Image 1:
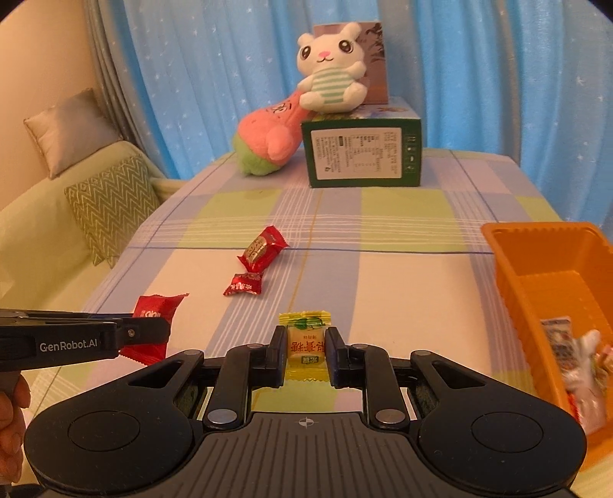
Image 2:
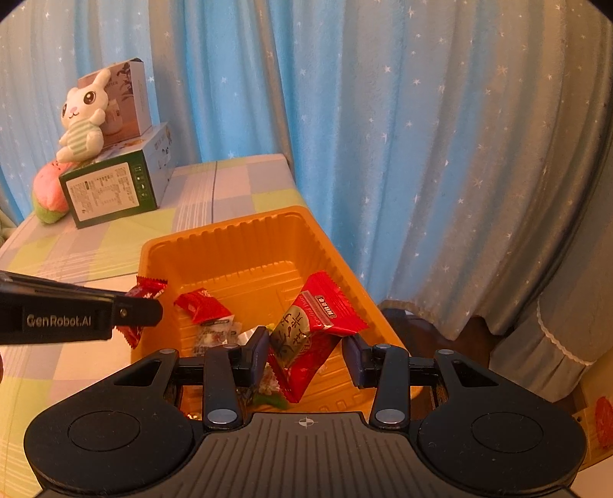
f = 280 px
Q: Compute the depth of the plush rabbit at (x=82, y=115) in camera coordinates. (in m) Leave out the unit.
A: 0.373
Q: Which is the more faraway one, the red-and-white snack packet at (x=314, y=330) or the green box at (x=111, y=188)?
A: green box
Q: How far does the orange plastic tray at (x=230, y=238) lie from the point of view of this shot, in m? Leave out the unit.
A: 0.352
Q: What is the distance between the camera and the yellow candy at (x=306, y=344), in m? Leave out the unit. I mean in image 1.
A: 0.135
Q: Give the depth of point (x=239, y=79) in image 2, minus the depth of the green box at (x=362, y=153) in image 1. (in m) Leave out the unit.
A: 0.199
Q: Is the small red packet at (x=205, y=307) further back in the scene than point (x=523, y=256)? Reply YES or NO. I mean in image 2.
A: NO.
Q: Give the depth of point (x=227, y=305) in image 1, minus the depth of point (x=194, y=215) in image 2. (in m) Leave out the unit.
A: -0.148
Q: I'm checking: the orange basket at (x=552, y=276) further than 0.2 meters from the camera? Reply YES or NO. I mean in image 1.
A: YES.
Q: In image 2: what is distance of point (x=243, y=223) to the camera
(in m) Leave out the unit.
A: 0.351
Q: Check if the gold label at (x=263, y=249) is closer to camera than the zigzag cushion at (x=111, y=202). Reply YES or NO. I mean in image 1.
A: YES.
